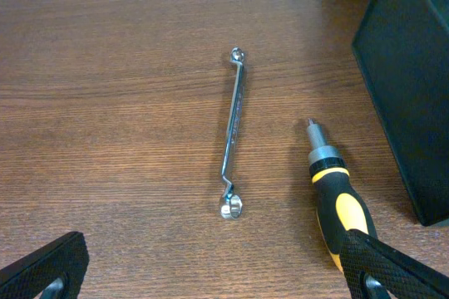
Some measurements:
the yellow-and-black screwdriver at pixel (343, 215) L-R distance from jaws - right 8 centimeters
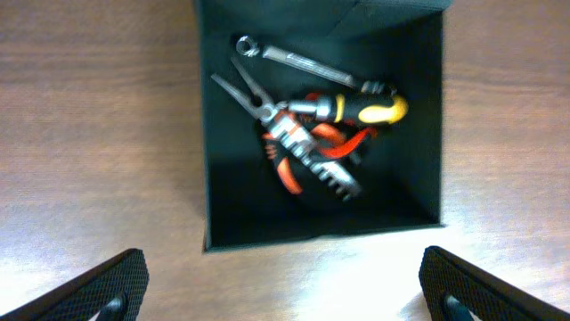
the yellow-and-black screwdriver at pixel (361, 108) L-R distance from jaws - right 7 centimeters
